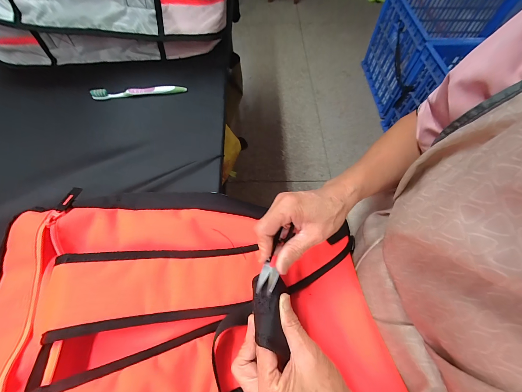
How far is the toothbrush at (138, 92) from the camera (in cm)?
48.1
